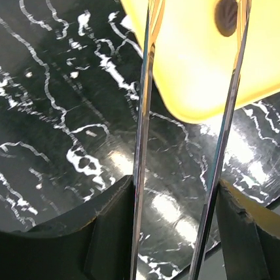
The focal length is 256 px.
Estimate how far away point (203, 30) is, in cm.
25.9
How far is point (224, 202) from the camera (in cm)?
11.8
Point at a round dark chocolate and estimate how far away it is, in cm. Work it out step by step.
Location: (227, 14)
Opposite edges: (214, 15), (236, 16)
Apparent size = √((236 − 214)² + (16 − 15)²) = 22 px
Physical size ≈ 2.2 cm
Distance = focal length × physical size ÷ apparent size = 256 × 2.2 ÷ 22 = 25.6 cm
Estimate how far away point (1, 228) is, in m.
0.31
